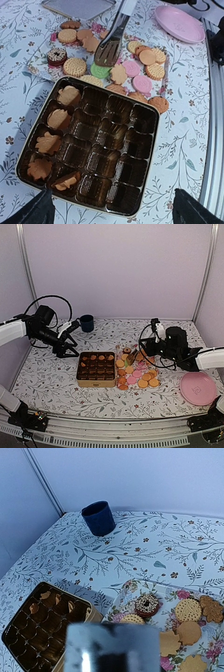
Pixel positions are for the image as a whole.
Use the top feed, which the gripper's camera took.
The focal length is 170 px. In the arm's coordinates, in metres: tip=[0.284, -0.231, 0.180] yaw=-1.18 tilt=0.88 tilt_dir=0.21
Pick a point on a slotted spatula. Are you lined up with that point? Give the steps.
Slotted spatula: at (107, 53)
Where the gripper would land if it went straight down: (90, 190)
Error right in the image ≈ 0.011 m
Error up in the image ≈ 0.225 m
Image right, in the arm's axes = (cos(yaw), sin(yaw)) = (cos(-1.18), sin(-1.18)) = (0.381, -0.925)
Image up, in the arm's axes = (-sin(yaw), cos(yaw)) = (0.925, 0.381)
Move = error right * image right + error up * image up = 0.011 * (0.381, -0.925) + 0.225 * (0.925, 0.381) = (0.212, 0.076) m
Target = tip + move = (0.284, -0.231) + (0.212, 0.076) = (0.496, -0.155) m
Length of the move = sqrt(0.212^2 + 0.076^2) = 0.225 m
Lined up (within 0.02 m)? 0.225 >= 0.02, so no
